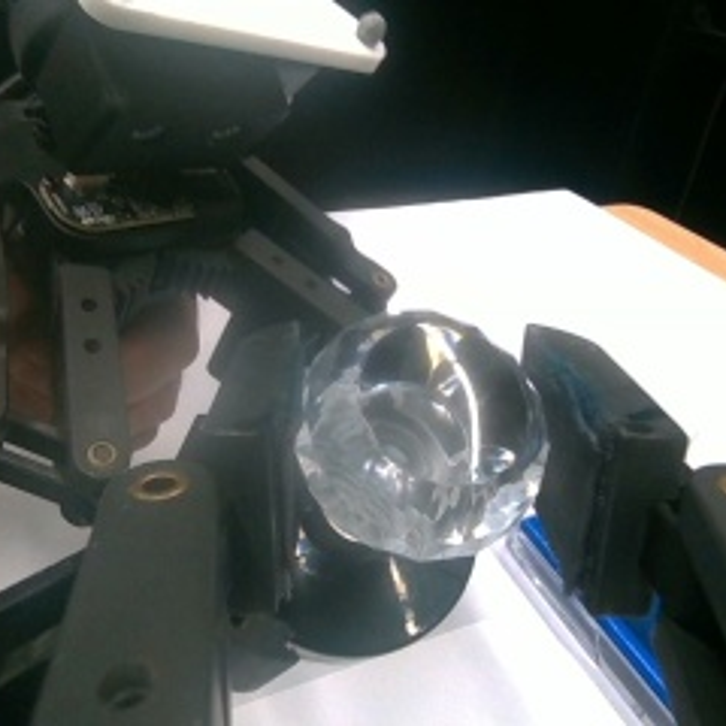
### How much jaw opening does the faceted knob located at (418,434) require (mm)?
Looks like 31mm.

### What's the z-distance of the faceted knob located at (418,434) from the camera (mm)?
Roughly 84mm from the viewpoint.

